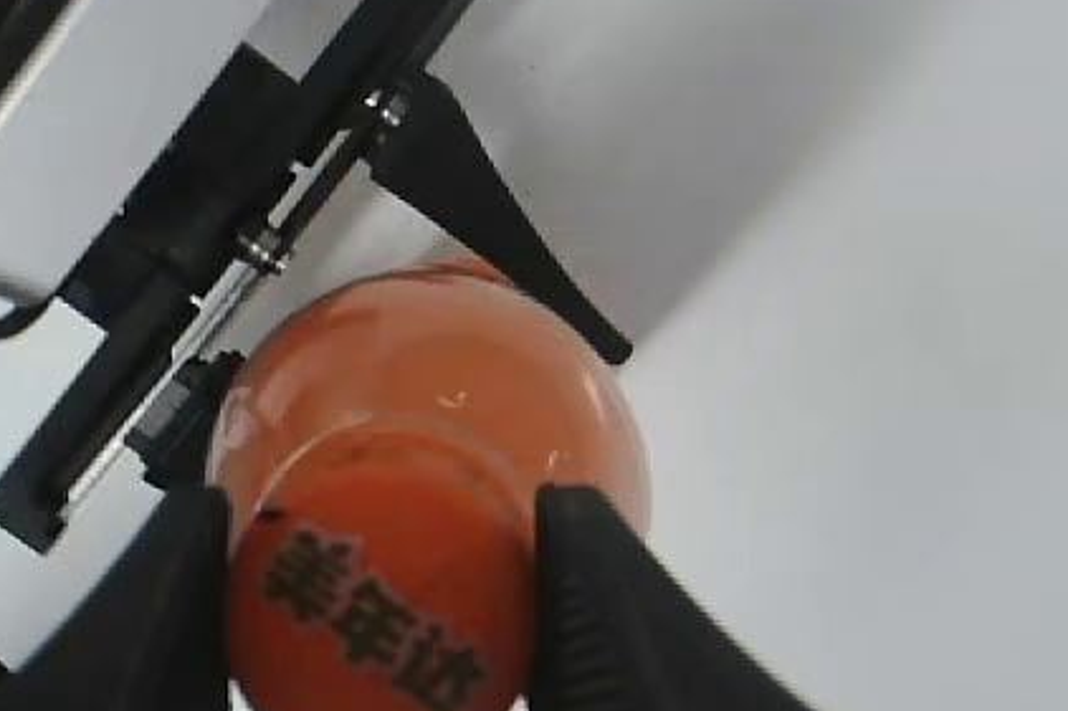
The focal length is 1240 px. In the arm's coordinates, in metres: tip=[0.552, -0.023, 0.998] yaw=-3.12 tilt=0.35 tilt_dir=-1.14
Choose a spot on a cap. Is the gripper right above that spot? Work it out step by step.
Cap: pixel (378, 611)
Going straight down, the gripper lands at: (385, 586)
Gap right in the picture ≈ 0.001 m
Gap up in the picture ≈ 0.002 m
Picture right, in the arm's axes = (cos(yaw), sin(yaw)) = (cos(-3.12), sin(-3.12)) = (-1.000, -0.022)
Picture up, in the arm's axes = (-sin(yaw), cos(yaw)) = (0.022, -1.000)
Move = gap right · picture right + gap up · picture up = 0.001 · (-1.000, -0.022) + 0.002 · (0.022, -1.000) = (-0.001, -0.002) m
Goal = tip + move = (0.552, -0.023) + (-0.001, -0.002) = (0.551, -0.025) m
Distance to move = √((-0.001)² + (-0.002)²) = 0.002 m
Lined up (within 0.02 m)? 0.002 < 0.02, so yes
